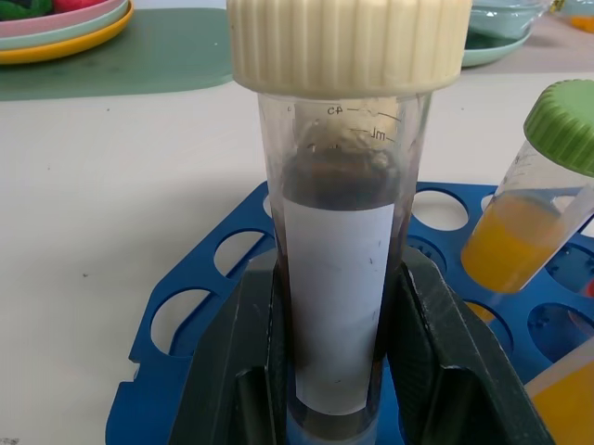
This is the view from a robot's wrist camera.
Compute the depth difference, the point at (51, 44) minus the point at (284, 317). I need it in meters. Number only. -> 0.26
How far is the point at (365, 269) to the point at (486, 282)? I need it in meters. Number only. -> 0.10
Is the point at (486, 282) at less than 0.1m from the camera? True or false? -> False.
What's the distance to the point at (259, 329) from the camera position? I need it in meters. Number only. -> 0.06
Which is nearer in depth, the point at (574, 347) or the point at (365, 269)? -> point at (365, 269)
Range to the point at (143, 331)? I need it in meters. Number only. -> 0.13
